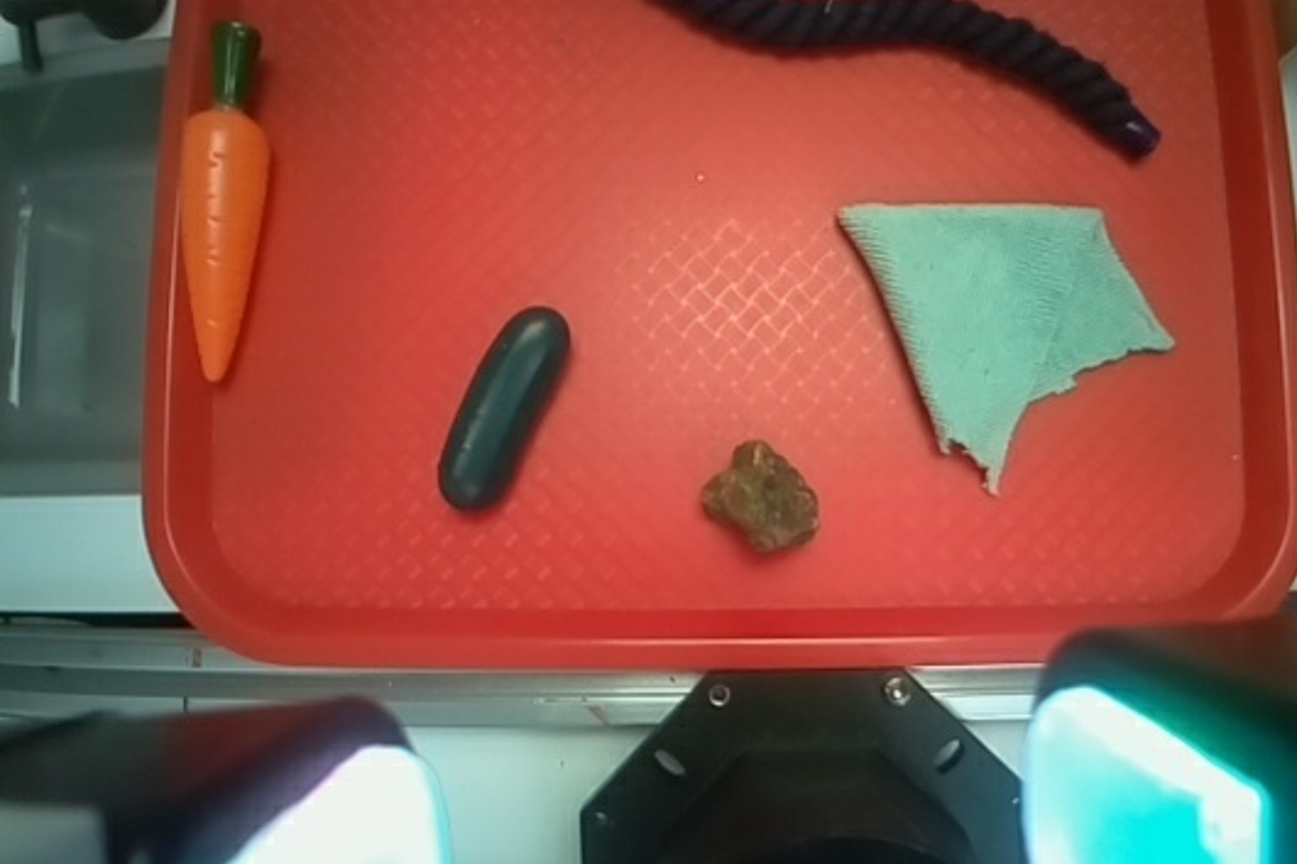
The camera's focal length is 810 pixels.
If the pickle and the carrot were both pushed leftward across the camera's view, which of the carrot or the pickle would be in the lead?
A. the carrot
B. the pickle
A.
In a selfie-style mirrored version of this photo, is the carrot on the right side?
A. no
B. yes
B.
